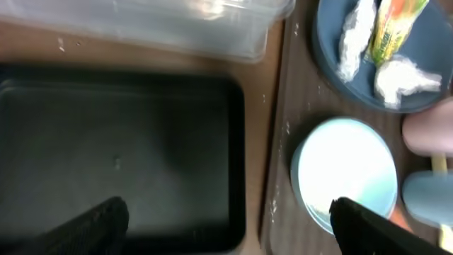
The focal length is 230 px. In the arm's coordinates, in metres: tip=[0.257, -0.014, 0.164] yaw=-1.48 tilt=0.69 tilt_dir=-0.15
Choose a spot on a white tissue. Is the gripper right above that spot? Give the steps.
White tissue: pixel (359, 22)
Spot straight below the gripper: (196, 188)
Offset right in the image ≈ 0.200 m
Offset up in the image ≈ 0.213 m
Image right, in the arm's axes = (cos(yaw), sin(yaw)) = (cos(-1.48), sin(-1.48)) = (0.091, -0.996)
Image up, in the arm's axes = (-sin(yaw), cos(yaw)) = (0.996, 0.091)
Move = offset right × image right + offset up × image up = 0.200 × (0.091, -0.996) + 0.213 × (0.996, 0.091) = (0.230, -0.180) m
New position = tip + move = (0.257, -0.014) + (0.230, -0.180) = (0.487, -0.194) m
Length of the move = √(0.230² + (-0.180)²) = 0.292 m
Lined up (within 0.02 m)? 0.292 ≥ 0.02, so no
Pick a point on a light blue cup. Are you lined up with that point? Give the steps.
Light blue cup: pixel (343, 148)
Spot straight below the gripper: (196, 188)
Offset right in the image ≈ 0.179 m
Offset up in the image ≈ 0.049 m
Image right, in the arm's axes = (cos(yaw), sin(yaw)) = (cos(-1.48), sin(-1.48)) = (0.091, -0.996)
Image up, in the arm's axes = (-sin(yaw), cos(yaw)) = (0.996, 0.091)
Move = offset right × image right + offset up × image up = 0.179 × (0.091, -0.996) + 0.049 × (0.996, 0.091) = (0.065, -0.174) m
New position = tip + move = (0.257, -0.014) + (0.065, -0.174) = (0.322, -0.188) m
Length of the move = √(0.065² + (-0.174)²) = 0.186 m
Lined up (within 0.02 m)? 0.186 ≥ 0.02, so no
